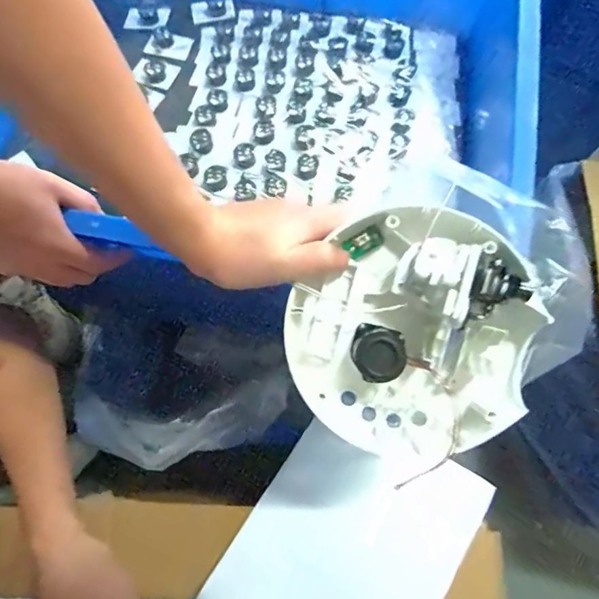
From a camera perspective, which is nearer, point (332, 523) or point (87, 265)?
point (87, 265)

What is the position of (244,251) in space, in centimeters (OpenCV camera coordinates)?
(-3.5, -3.1, 29.4)

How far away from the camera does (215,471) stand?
1.740 feet

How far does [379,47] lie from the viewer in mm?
548

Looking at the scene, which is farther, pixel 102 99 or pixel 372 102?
pixel 372 102

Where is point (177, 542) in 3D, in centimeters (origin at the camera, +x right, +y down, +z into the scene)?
(-13.3, 26.5, 50.3)

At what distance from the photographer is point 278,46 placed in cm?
53.1

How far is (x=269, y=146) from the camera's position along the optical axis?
0.483 meters

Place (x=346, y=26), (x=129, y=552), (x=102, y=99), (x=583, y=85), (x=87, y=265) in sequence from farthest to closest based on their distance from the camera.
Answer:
(x=583, y=85) → (x=346, y=26) → (x=129, y=552) → (x=87, y=265) → (x=102, y=99)

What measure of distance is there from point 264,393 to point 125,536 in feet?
0.699

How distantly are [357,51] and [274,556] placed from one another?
1.896 ft

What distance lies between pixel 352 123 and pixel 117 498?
48.8 cm

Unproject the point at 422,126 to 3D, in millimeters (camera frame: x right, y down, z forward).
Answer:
(131, -184, 492)

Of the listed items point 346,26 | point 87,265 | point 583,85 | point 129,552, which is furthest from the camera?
point 583,85

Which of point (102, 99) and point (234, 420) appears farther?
point (234, 420)

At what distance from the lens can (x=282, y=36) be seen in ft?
1.770

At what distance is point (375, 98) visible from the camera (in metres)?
0.509

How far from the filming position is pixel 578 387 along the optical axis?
60.8cm

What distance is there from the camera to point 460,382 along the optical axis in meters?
0.327

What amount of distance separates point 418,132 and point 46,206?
362 millimetres

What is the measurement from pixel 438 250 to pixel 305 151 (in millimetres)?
235

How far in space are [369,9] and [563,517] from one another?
69.8 centimetres

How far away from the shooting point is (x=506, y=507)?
2.198 feet
